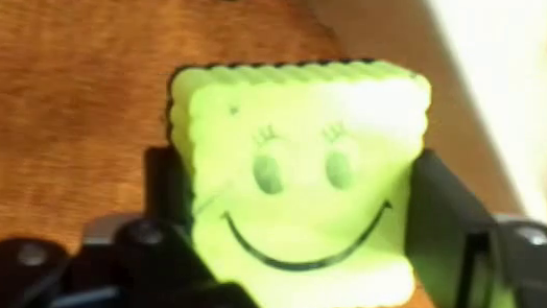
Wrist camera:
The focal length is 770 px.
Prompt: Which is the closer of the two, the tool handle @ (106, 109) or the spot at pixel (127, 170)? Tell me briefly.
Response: I don't see the tool handle anywhere in the frame.

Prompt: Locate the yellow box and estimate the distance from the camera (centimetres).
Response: (303, 204), 15.2 cm

